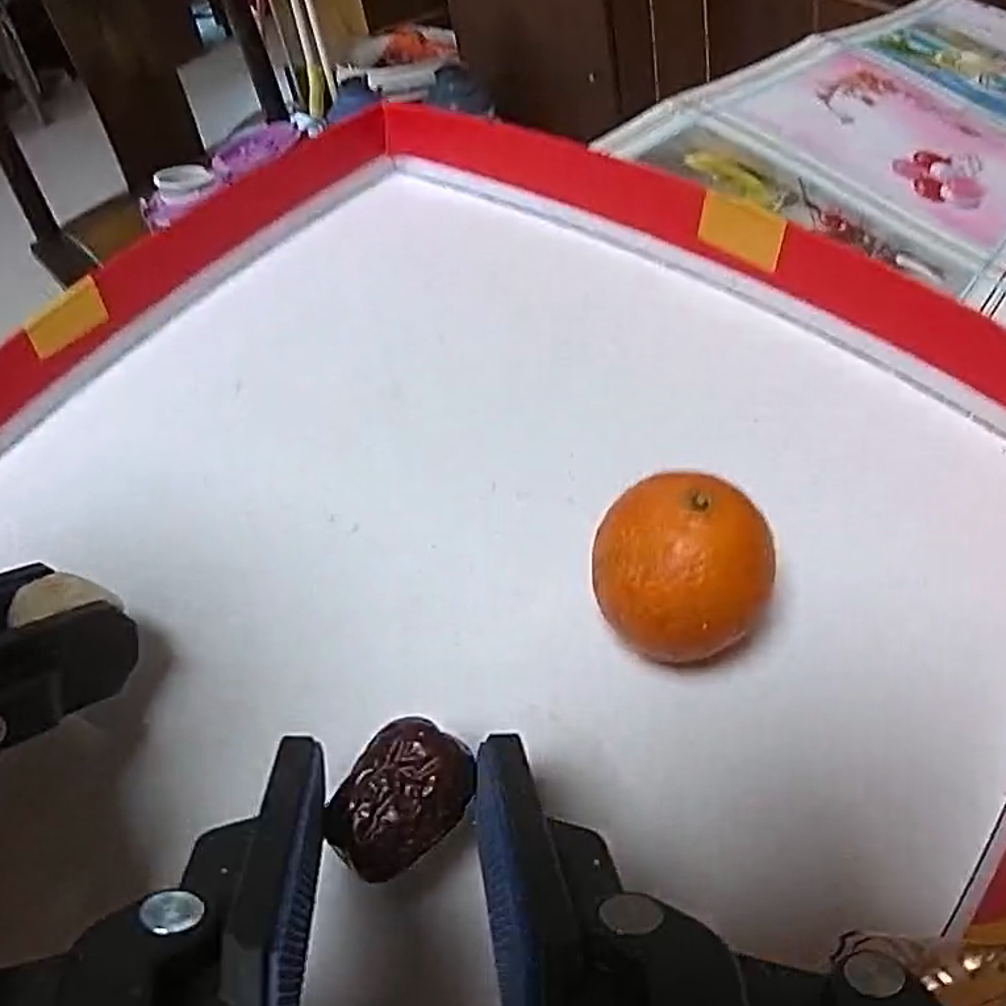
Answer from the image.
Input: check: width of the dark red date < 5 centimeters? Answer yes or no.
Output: Yes.
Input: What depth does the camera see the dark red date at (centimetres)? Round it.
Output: 12 centimeters or so.
